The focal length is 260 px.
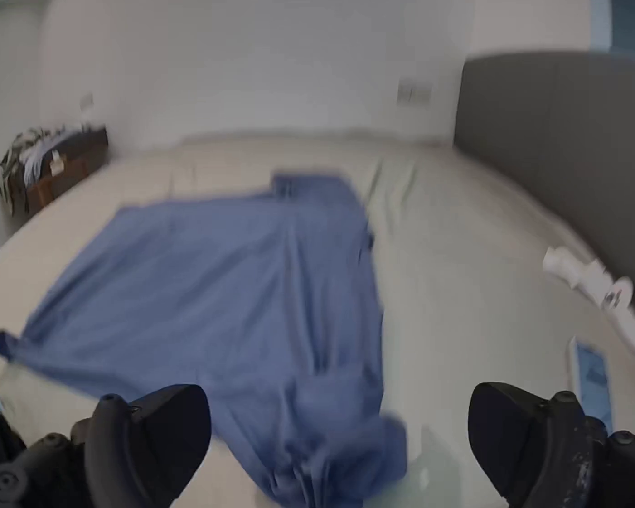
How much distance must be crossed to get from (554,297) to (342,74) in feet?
4.355

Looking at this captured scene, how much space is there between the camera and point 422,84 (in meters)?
1.091

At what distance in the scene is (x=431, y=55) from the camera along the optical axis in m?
0.990

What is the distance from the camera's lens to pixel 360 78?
112.9 cm

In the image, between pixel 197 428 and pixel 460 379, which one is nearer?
pixel 197 428

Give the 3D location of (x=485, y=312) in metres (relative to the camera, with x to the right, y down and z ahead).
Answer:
(0.236, 0.083, 0.306)

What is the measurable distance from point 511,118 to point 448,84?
577 millimetres

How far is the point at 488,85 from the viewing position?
77.9 cm

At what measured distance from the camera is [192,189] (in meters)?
0.752

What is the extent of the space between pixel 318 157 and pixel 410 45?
0.815 m

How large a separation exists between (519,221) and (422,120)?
0.922 meters

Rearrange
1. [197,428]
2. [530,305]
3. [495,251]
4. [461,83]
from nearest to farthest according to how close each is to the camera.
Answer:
[197,428] → [530,305] → [495,251] → [461,83]

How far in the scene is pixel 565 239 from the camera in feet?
1.490

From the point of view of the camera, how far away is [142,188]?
82.9 cm

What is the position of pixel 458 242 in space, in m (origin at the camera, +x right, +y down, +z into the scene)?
(0.280, -0.026, 0.464)

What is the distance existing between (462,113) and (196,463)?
4.968ft

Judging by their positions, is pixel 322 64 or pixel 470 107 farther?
pixel 322 64

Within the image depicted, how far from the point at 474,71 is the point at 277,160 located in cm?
102.9

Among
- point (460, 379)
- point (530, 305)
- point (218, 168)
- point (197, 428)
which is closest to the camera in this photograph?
point (197, 428)

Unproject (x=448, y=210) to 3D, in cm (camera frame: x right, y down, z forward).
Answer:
(33.2, -11.6, 59.7)

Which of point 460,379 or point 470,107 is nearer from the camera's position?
point 460,379

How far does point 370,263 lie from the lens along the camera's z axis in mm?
407

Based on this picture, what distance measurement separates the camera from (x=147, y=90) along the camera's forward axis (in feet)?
3.937
